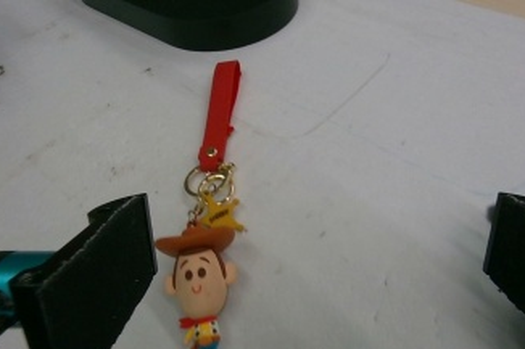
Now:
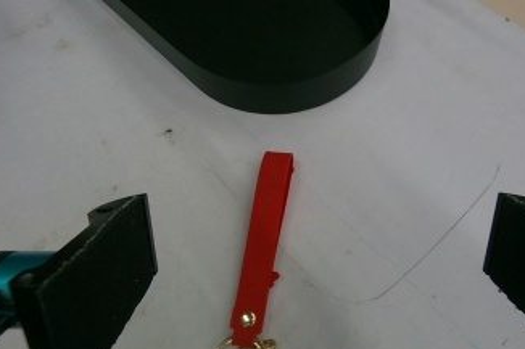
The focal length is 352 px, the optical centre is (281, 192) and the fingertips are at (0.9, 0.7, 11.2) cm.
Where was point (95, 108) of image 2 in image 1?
[91, 65]
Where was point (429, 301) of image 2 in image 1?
[346, 129]
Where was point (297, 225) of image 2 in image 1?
[246, 104]
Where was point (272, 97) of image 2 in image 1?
[222, 31]
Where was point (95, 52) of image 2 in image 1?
[90, 36]
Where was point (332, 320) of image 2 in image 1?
[276, 149]
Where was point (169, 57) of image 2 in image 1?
[146, 27]
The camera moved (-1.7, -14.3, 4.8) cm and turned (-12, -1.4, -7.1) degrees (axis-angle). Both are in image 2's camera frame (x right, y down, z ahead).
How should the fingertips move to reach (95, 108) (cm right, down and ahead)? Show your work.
Same point in image 1: (91, 65)
Lens distortion: small
With the camera's turn undone = (91, 65) rotated by (12, 1.4, 7.1) degrees = (105, -50)
Shift in y = -50 - 108 = -158 px
Pixels from centre = -50 - 192 = -242 px
Depth = (focal length × move down - pixels from centre × move ahead) / shift = (352 × (-14.3) - (-242) × 4.8) / (-158) = (-5033.6 - (-1161.6)) / (-158) = -3872 / (-158) = 24.5 cm
Right of the camera ≈ -13.1 cm
Down from the camera ≈ -5.9 cm
Offset = (right, down, depth) - fingertips = (-13.1, -5.9, 24.5) - (0.9, 0.7, 11.2) = (-14.0, -6.6, 13.3) cm
Between the fingers? no
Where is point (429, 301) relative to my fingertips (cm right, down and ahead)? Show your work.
Same point in image 1: (346, 129)
Lens distortion: small
With the camera's turn undone = (346, 129) rotated by (12, 1.4, 7.1) degrees = (372, 58)
Shift in y = 58 - 301 = -243 px
Pixels from centre = 58 - 192 = -134 px
Depth = (focal length × move down - pixels from centre × move ahead) / shift = (352 × (-14.3) - (-134) × 4.8) / (-243) = (-5033.6 - (-643.2)) / (-243) = -4390.4 / (-243) = 18.1 cm
Right of the camera = (x - centre x) × depth / focal length = (429 - 281) × 18.1 / 352 = 7.6 cm
Down from the camera = (y - centre y) × depth / focal length = (301 - 192) × 18.1 / 352 = 5.6 cm
Offset = (right, down, depth) - fingertips = (7.6, 5.6, 18.1) - (0.9, 0.7, 11.2) = (6.7, 4.9, 6.9) cm
Between the fingers? no
